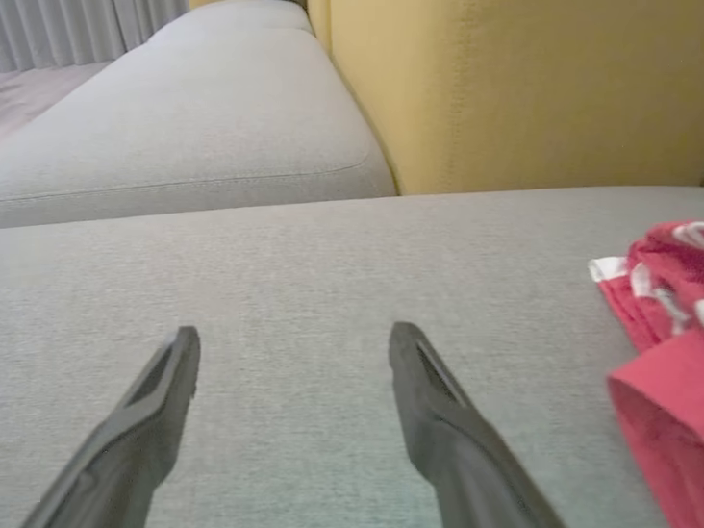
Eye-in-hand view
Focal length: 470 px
[request] How far apart are the spot at (548, 267) and the yellow backrest at (538, 42) in real space, point to point?
[reply] roughly 10.0 in
[request] From the camera's point of view, is the spot at (399, 303) or the spot at (480, 2) farther away?
[reply] The spot at (480, 2) lies farther out.
[request] Give me the range from the camera to the spot at (484, 301).
[reply] Roughly 9.9 in from the viewpoint.
[request] Can you tell me which is farther away, the yellow backrest at (538, 42) or the spot at (286, 393)?
[reply] The yellow backrest at (538, 42) is deeper.
[request] Estimate how far from the lens the spot at (226, 287) is.
[reply] Around 10.2 in.
[request] Say whether the spot at (76, 294) is located less than 6 in from the camera that shot this.
[reply] No.
